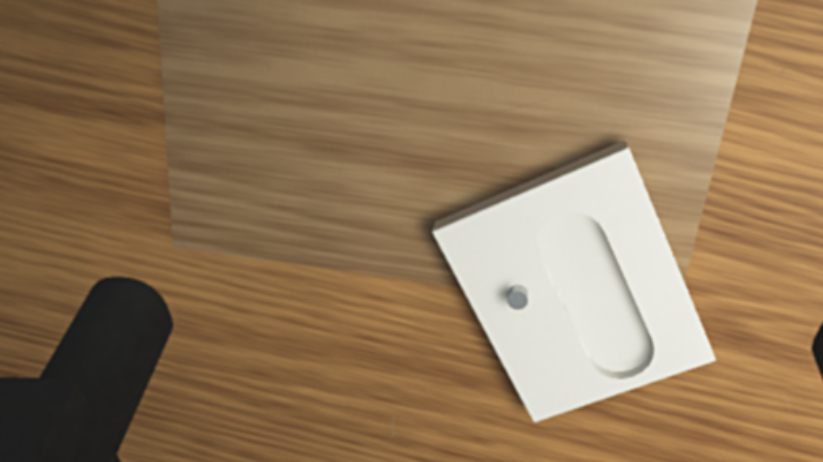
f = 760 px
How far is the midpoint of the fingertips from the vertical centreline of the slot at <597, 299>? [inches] around 5 inches
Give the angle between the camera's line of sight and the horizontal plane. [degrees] around 66°
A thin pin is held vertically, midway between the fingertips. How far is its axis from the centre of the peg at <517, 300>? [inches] around 4 inches
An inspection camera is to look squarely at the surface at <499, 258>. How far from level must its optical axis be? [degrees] around 90°
